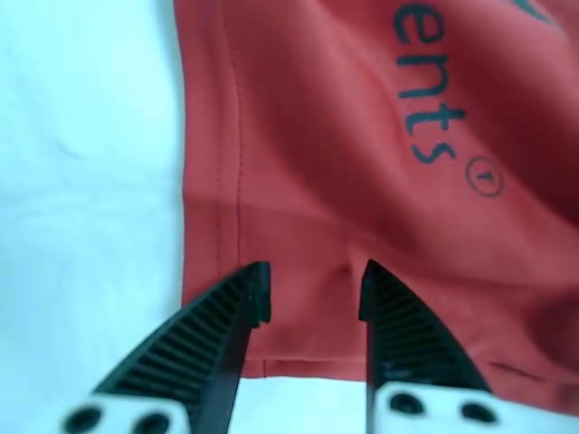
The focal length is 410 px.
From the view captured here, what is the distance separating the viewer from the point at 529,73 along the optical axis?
4.80 inches

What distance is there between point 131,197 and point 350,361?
0.094 metres

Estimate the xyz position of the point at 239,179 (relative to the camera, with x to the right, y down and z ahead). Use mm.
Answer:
(-16, -12, 130)

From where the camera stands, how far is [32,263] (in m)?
0.145

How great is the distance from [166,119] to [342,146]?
57 millimetres

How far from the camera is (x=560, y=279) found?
0.139m

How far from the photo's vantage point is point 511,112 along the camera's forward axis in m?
0.128

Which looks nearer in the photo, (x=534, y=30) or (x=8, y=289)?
(x=534, y=30)

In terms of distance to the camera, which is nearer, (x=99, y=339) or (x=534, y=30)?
(x=534, y=30)

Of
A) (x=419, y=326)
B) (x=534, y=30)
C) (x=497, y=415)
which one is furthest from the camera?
(x=534, y=30)

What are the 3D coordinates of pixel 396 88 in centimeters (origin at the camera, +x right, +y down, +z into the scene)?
(3.4, -4.1, 12.9)

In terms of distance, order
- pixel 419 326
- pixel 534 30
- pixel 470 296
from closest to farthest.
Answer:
pixel 419 326 → pixel 534 30 → pixel 470 296

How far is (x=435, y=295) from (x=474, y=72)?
0.073 meters

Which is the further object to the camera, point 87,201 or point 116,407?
point 87,201

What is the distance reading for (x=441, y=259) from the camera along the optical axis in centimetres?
13.7

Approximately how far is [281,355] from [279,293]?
0.074 feet

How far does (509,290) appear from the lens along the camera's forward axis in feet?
0.463

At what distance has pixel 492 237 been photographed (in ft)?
0.446

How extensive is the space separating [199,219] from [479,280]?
9.6 centimetres

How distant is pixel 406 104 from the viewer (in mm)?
130

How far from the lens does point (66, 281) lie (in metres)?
0.146

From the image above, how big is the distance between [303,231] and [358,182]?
24mm

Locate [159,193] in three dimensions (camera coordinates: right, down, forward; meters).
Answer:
(-0.044, -0.008, 0.138)
